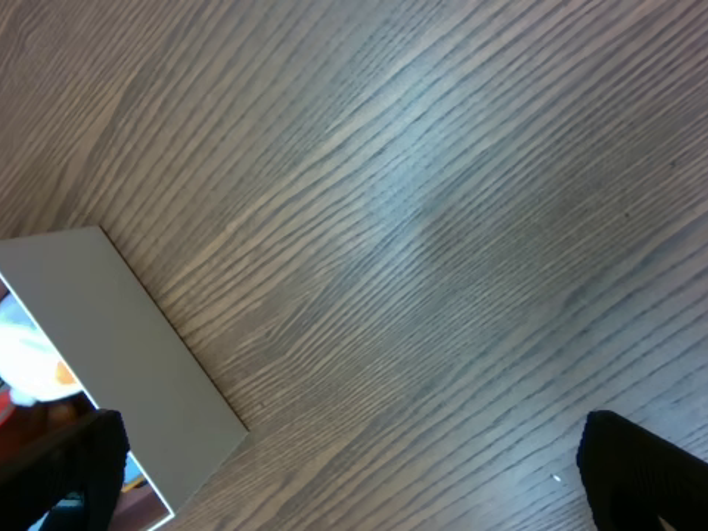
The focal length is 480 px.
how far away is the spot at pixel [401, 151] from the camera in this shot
Roughly 285 mm
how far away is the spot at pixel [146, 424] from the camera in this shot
Roughly 282 mm
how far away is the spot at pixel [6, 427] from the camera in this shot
Roughly 336 mm
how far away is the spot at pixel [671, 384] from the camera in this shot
Roughly 272 mm
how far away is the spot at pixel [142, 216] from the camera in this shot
Roughly 339 mm
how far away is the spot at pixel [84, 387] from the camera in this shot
Roughly 264 mm
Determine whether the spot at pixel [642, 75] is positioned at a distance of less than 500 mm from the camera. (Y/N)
Y
